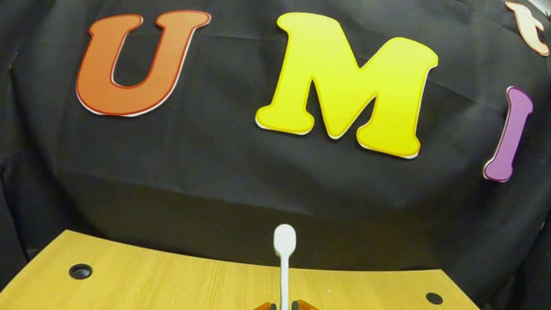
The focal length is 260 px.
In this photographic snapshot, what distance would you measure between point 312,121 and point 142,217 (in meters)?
0.38

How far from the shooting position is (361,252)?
0.53 meters

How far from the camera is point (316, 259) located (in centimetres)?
51.7

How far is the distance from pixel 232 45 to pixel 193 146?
0.22 meters

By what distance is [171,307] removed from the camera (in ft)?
1.09

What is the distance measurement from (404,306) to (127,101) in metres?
0.72

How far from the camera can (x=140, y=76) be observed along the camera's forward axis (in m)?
0.44

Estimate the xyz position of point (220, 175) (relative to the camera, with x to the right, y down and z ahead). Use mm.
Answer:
(-97, 40, 464)

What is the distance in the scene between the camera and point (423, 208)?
511 millimetres

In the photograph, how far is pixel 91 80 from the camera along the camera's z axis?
418 millimetres

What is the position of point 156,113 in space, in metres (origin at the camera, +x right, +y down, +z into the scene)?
(-0.212, -0.094, 0.446)

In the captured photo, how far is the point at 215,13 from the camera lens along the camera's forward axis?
44.2 centimetres

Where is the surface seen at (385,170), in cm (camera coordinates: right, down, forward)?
(21.2, 2.8, 48.6)

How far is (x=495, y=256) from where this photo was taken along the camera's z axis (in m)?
0.56

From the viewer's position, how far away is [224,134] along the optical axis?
461 millimetres

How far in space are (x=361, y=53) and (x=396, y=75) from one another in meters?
0.08

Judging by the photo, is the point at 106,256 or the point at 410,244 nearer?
the point at 106,256

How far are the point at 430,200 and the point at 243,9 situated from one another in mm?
591

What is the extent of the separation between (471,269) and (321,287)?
50.7 centimetres

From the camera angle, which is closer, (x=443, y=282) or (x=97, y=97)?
(x=97, y=97)
